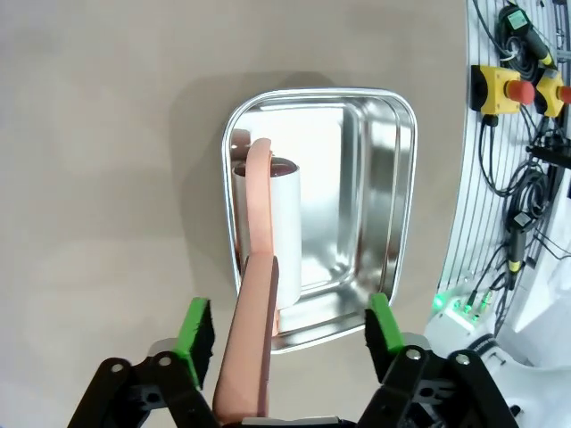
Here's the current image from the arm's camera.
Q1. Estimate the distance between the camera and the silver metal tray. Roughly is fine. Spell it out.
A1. two hundred forty-eight millimetres

